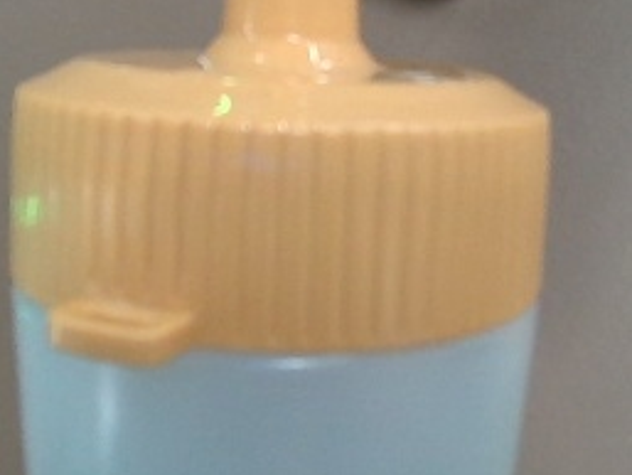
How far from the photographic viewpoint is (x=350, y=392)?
0.076 metres

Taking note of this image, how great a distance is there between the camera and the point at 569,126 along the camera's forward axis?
320 millimetres

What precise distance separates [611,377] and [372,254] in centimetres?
25.9

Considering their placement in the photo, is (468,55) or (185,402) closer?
(185,402)

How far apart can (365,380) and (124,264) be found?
0.068ft

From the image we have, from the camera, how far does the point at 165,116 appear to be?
7.0 centimetres

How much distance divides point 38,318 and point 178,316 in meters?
0.014

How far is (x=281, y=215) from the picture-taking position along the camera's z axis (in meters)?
0.070

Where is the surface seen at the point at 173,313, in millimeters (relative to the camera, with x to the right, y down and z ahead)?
(-11, 6, 73)

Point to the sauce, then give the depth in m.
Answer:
(276, 395), 0.075 m

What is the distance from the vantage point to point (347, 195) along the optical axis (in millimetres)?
70

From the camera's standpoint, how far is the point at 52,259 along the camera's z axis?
77mm

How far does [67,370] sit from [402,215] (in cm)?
3.0

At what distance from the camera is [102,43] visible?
0.368m

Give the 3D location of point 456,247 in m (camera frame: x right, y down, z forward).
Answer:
(0.011, 0.001, 0.076)

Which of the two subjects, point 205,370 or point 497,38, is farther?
point 497,38

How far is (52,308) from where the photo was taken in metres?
0.077
